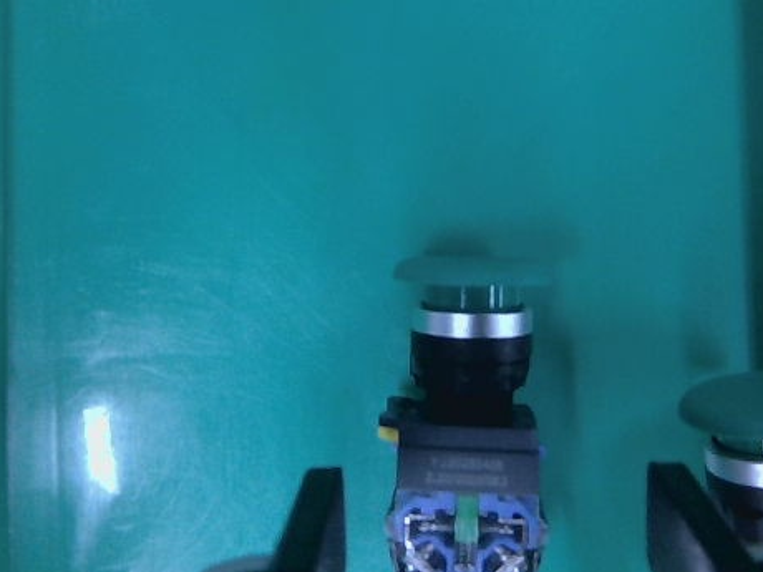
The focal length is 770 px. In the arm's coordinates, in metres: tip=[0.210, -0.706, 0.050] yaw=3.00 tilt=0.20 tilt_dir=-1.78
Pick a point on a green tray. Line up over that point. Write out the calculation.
Green tray: at (234, 158)
Going straight down, the gripper lands at: (489, 492)
Offset right in the picture ≈ -0.064 m
Offset up in the picture ≈ 0.084 m
Picture right, in the arm's axes = (cos(yaw), sin(yaw)) = (cos(3.00), sin(3.00)) = (-0.990, 0.141)
Picture up, in the arm's axes = (-sin(yaw), cos(yaw)) = (-0.141, -0.990)
Move = offset right × picture right + offset up × picture up = -0.064 × (-0.990, 0.141) + 0.084 × (-0.141, -0.990) = (0.052, -0.092) m
New position = tip + move = (0.210, -0.706) + (0.052, -0.092) = (0.262, -0.798) m
Distance to move = √(0.052² + (-0.092)²) = 0.106 m
Already lined up (within 0.02 m)? 0.106 ≥ 0.02, so no
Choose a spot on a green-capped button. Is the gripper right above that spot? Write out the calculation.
Green-capped button: at (465, 465)
Going straight down, the gripper lands at: (489, 492)
Offset right in the picture ≈ -0.005 m
Offset up in the picture ≈ 0.006 m
Picture right, in the arm's axes = (cos(yaw), sin(yaw)) = (cos(3.00), sin(3.00)) = (-0.990, 0.141)
Picture up, in the arm's axes = (-sin(yaw), cos(yaw)) = (-0.141, -0.990)
Move = offset right × picture right + offset up × picture up = -0.005 × (-0.990, 0.141) + 0.006 × (-0.141, -0.990) = (0.004, -0.007) m
New position = tip + move = (0.210, -0.706) + (0.004, -0.007) = (0.214, -0.713) m
Distance to move = √(0.004² + (-0.007)²) = 0.008 m
Lined up (within 0.02 m)? 0.008 < 0.02, so yes
